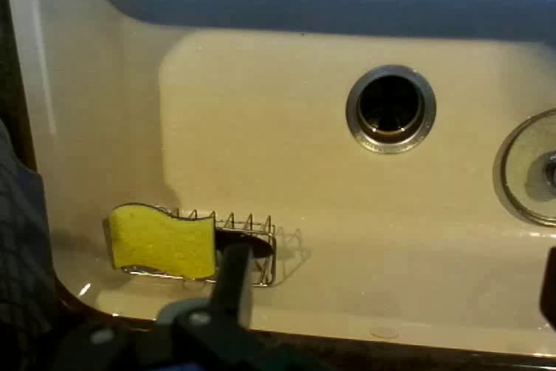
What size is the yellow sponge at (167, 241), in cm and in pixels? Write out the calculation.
Actual span ≈ 11.9 cm
Endpoints: (109, 233), (214, 248)
Apparent span = √((214 - 109)² + (248 - 233)²) = 106 px
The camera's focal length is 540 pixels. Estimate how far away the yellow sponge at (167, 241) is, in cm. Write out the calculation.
Distance = focal length × actual span / apparent span = 540 × 11.9 / 106 = 60.6 cm
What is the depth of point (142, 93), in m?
0.698
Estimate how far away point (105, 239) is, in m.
0.625
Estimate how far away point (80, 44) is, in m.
0.576
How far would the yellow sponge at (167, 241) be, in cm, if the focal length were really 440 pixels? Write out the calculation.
Distance = focal length × actual span / apparent span = 440 × 11.9 / 106 = 49.4 cm
